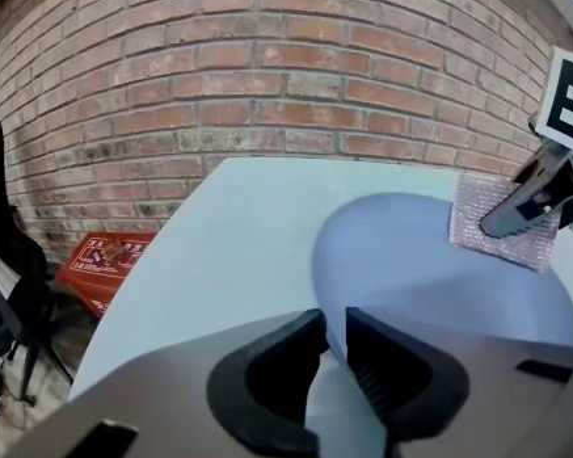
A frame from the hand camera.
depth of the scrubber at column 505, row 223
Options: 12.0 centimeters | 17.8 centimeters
12.0 centimeters

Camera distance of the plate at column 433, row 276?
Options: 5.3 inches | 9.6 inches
5.3 inches

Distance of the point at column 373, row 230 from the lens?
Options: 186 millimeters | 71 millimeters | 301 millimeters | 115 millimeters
186 millimeters

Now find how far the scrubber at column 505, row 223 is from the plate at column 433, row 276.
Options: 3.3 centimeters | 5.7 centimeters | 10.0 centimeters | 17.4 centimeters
10.0 centimeters

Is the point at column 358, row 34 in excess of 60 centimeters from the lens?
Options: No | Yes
No

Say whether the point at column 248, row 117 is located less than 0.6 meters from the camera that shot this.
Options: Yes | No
Yes

